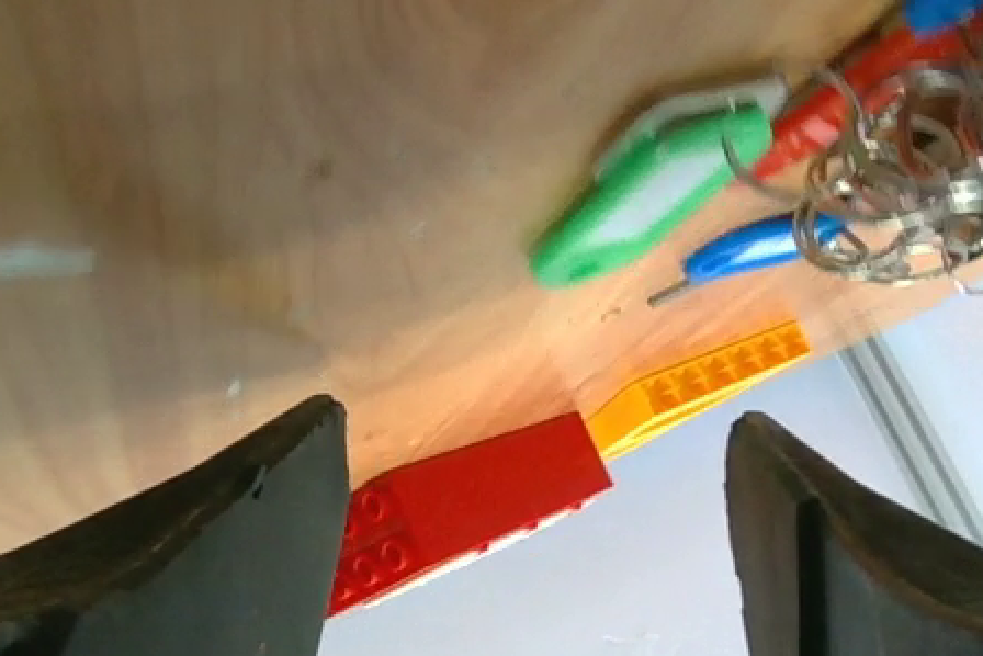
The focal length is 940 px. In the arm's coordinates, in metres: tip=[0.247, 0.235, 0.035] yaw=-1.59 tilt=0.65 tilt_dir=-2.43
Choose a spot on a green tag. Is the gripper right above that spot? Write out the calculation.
Green tag: at (650, 178)
Going straight down, the gripper lands at: (476, 298)
Gap right in the picture ≈ 0.027 m
Gap up in the picture ≈ 0.035 m
Picture right, in the arm's axes = (cos(yaw), sin(yaw)) = (cos(-1.59), sin(-1.59)) = (-0.019, -1.000)
Picture up, in the arm's axes = (-sin(yaw), cos(yaw)) = (1.000, -0.019)
Move = gap right * picture right + gap up * picture up = 0.027 * (-0.019, -1.000) + 0.035 * (1.000, -0.019) = (0.034, -0.028) m
Target = tip + move = (0.247, 0.235) + (0.034, -0.028) = (0.281, 0.207) m
Distance to move = sqrt(0.034^2 + (-0.028)^2) = 0.044 m
Lined up (within 0.02 m)? 0.044 >= 0.02, so no
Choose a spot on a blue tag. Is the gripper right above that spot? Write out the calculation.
Blue tag: at (771, 244)
Going straight down, the gripper lands at: (476, 298)
Gap right in the picture ≈ 0.062 m
Gap up in the picture ≈ -0.045 m (as if seen from straight overhead; perspective puts the point's pixel above the landing spot)
Picture right, in the arm's axes = (cos(yaw), sin(yaw)) = (cos(-1.59), sin(-1.59)) = (-0.019, -1.000)
Picture up, in the arm's axes = (-sin(yaw), cos(yaw)) = (1.000, -0.019)
Move = gap right * picture right + gap up * picture up = 0.062 * (-0.019, -1.000) + (-0.045) * (1.000, -0.019) = (-0.046, -0.061) m
Target = tip + move = (0.247, 0.235) + (-0.046, -0.061) = (0.201, 0.174) m
Distance to move = sqrt((-0.046)^2 + (-0.061)^2) = 0.076 m
Lined up (within 0.02 m)? 0.076 >= 0.02, so no
